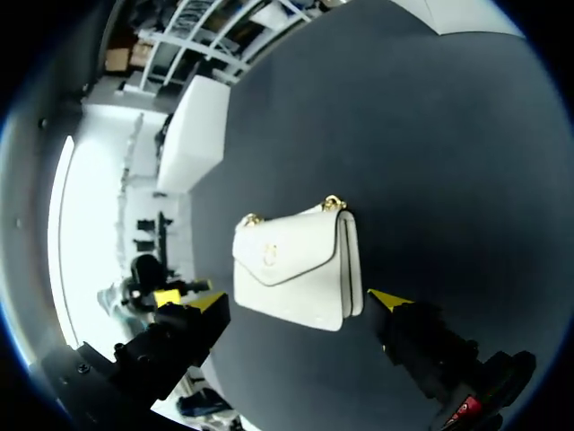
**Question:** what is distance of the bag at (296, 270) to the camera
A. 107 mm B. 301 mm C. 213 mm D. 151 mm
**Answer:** C.

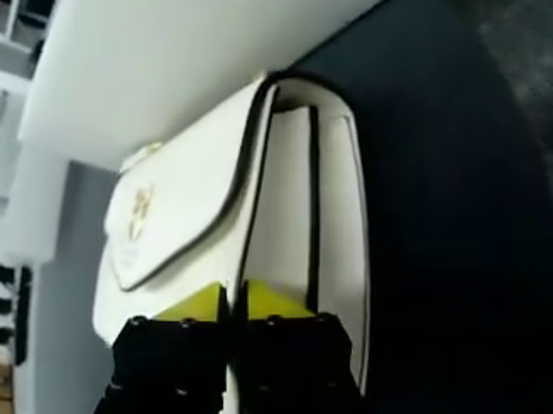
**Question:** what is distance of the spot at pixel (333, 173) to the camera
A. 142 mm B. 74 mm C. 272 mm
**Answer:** A.

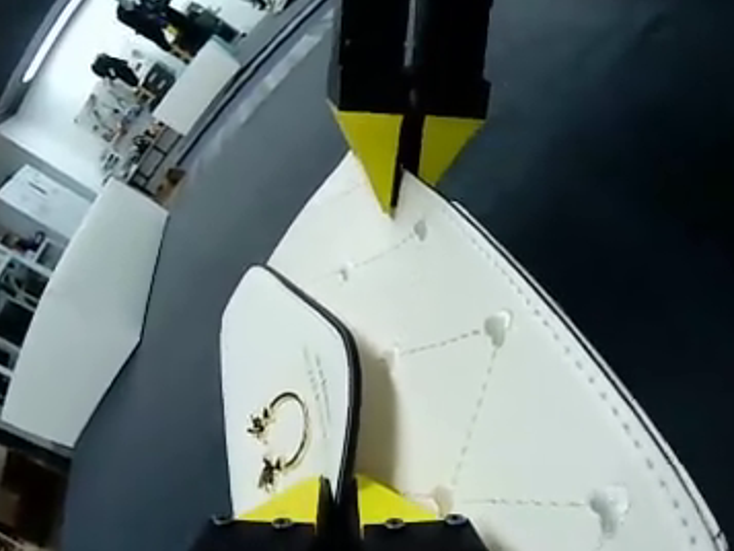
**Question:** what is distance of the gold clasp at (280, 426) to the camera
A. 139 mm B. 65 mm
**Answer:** A.

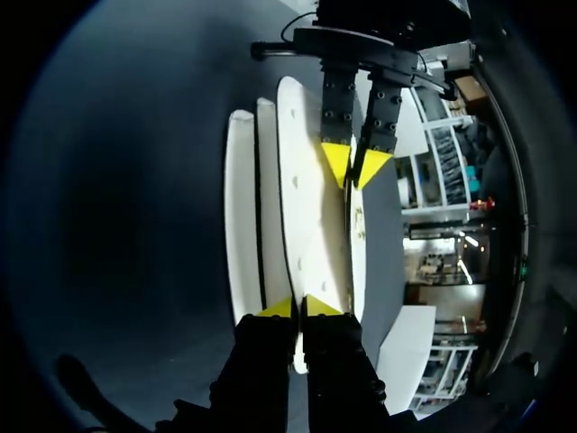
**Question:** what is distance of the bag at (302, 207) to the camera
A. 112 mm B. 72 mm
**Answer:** A.

